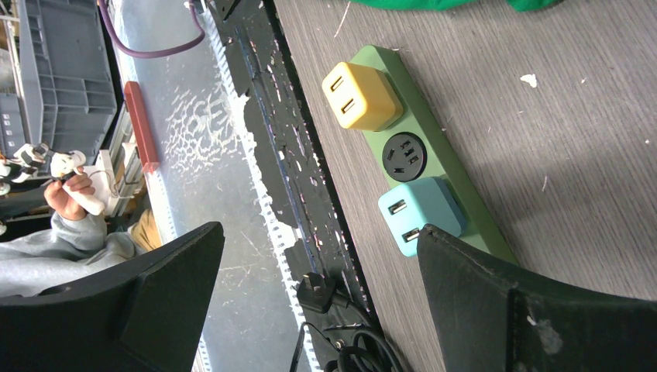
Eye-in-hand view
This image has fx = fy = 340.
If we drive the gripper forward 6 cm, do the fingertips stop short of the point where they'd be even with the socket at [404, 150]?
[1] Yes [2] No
1
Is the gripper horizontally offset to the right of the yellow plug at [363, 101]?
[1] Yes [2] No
2
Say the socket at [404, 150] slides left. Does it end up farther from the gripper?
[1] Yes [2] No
2
